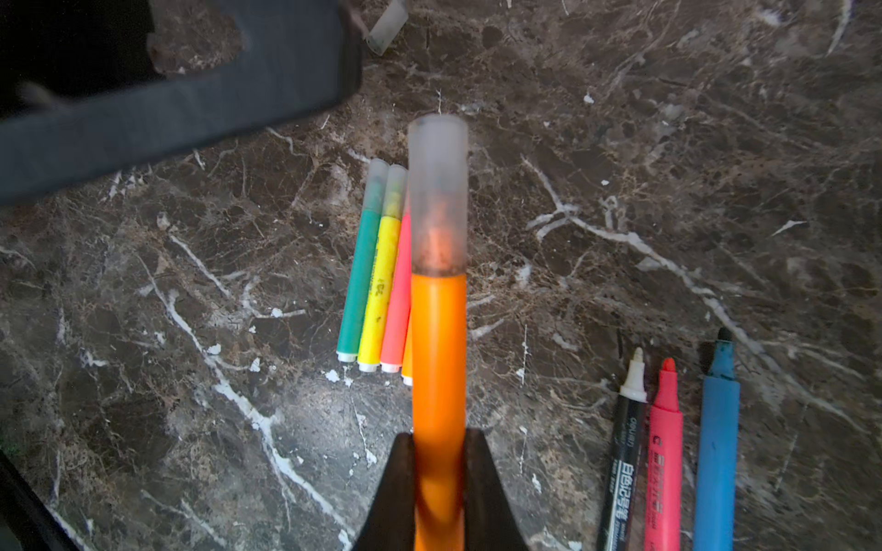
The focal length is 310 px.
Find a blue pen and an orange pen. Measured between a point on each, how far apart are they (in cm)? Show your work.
Blue pen: at (718, 444), depth ≈ 16.2 cm
Orange pen: at (436, 132), depth ≈ 7.2 cm
Gap in the image plane ≈ 18.6 cm
Depth gap = 16.2 − 7.2 = 9.0 cm
Distance = √(gap in the image plane² + depth gap²) = √(18.6² + 9.0²) = 20.7 cm
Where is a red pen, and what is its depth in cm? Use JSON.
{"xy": [666, 418], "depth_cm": 16.8}
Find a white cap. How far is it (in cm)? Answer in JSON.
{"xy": [632, 391], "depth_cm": 17.2}
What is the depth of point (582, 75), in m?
0.21
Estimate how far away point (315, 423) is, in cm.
21.7
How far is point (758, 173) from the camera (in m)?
0.19
